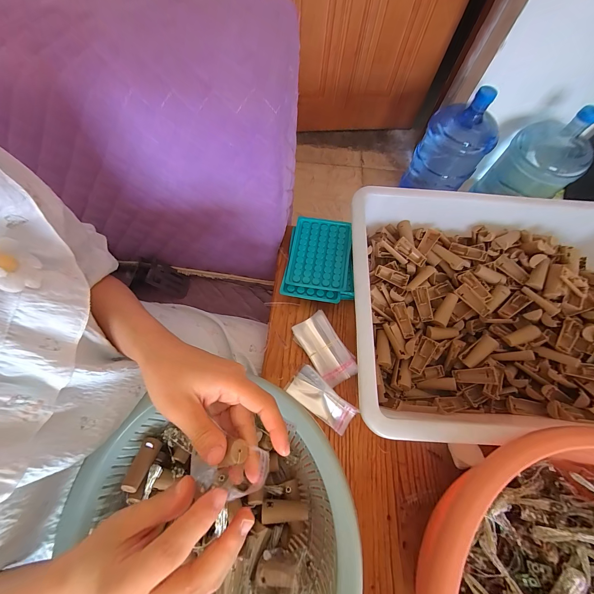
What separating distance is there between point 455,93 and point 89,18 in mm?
1087

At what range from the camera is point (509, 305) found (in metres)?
0.37

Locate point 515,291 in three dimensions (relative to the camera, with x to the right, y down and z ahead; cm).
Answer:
(30.8, -0.7, 37.8)

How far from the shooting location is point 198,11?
0.30 m

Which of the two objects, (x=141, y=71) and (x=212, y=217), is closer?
(x=141, y=71)

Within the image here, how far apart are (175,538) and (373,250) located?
36.6cm

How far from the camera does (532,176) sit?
2.917 ft

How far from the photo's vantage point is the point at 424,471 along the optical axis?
1.164 ft

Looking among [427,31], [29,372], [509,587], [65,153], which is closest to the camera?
[29,372]

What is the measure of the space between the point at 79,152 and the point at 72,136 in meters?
0.02

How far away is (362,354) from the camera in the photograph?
0.982 ft

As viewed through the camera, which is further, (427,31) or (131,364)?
(427,31)

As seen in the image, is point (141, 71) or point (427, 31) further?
point (427, 31)

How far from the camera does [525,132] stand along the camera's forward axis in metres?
0.90

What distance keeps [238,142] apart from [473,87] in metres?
1.02

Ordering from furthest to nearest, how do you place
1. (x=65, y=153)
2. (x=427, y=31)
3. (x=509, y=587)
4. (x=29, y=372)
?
(x=427, y=31), (x=65, y=153), (x=509, y=587), (x=29, y=372)

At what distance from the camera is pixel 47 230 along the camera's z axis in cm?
21.8

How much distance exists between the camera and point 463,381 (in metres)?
0.36

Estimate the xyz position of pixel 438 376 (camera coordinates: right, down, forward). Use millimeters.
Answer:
(195, 109, 369)

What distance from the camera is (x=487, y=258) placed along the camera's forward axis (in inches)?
15.35

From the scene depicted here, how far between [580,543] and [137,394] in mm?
482

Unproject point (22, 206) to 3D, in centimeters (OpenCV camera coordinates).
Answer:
(-20.0, -6.6, 19.5)

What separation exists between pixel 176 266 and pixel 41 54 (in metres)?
0.32
